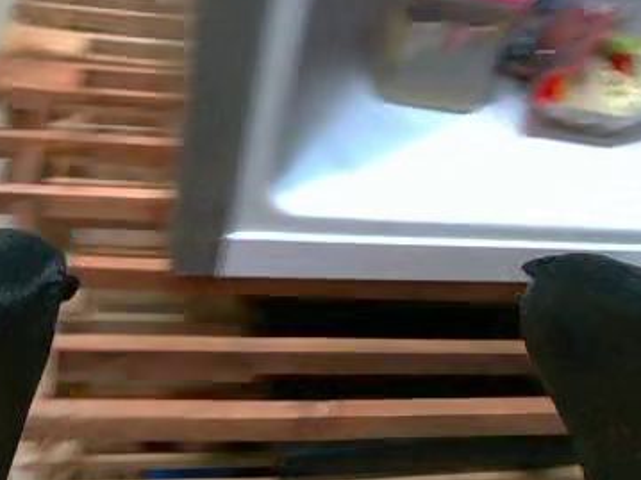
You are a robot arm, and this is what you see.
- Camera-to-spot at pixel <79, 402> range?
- 23.4cm
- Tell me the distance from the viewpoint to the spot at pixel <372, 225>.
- 28.2cm
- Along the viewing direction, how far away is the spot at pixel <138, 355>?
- 24.6cm
